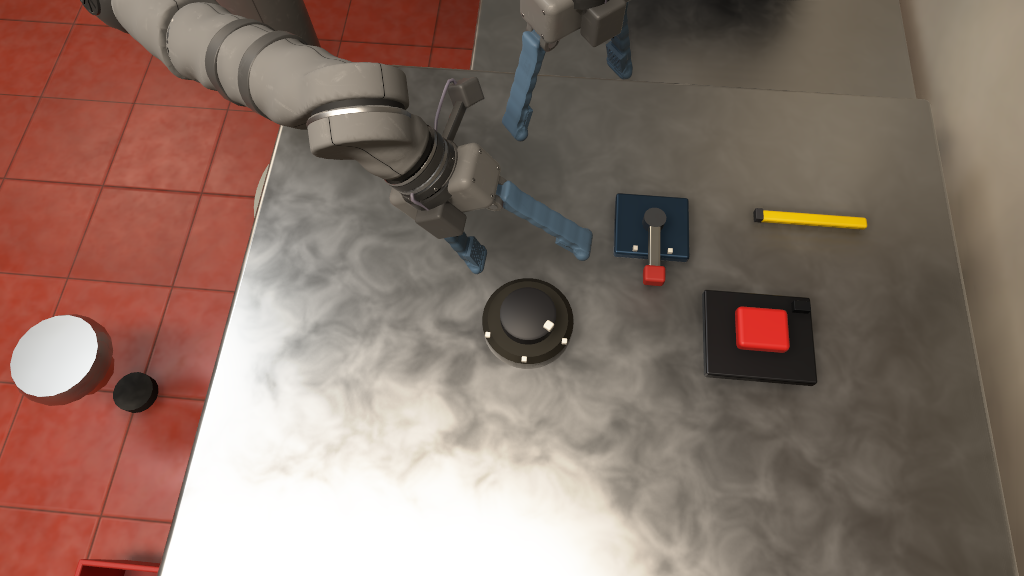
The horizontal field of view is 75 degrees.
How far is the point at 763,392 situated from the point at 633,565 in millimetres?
253

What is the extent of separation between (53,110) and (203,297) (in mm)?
858

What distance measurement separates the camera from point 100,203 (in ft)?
6.365

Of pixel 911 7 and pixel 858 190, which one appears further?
pixel 911 7

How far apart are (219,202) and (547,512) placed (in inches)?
61.91

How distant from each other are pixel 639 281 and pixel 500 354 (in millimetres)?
207

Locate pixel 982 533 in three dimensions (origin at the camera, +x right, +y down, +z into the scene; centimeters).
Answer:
(51.4, 26.8, 72.8)

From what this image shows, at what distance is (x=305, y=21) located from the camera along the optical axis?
1270 mm

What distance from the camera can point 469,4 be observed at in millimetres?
2223

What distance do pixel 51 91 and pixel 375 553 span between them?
6.892 feet

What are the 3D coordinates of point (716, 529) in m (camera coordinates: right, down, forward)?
(0.225, 0.266, 0.732)

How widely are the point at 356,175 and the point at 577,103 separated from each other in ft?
1.082

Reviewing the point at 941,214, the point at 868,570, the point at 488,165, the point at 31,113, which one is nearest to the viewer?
the point at 488,165

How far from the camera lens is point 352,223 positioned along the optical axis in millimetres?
885

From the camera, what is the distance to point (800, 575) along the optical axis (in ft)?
2.340

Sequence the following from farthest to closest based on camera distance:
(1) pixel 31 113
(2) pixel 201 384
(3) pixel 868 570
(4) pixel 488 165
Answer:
1. (1) pixel 31 113
2. (2) pixel 201 384
3. (3) pixel 868 570
4. (4) pixel 488 165

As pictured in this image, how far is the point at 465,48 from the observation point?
7.054ft

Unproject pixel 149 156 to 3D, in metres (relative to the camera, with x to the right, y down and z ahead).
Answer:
(-1.090, -0.395, 2.001)

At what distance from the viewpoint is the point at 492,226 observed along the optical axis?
0.881 meters

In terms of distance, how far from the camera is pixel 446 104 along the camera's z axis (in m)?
0.959

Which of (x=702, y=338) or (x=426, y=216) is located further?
(x=702, y=338)

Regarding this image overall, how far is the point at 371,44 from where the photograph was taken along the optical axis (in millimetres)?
2161

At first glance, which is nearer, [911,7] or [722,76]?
[722,76]
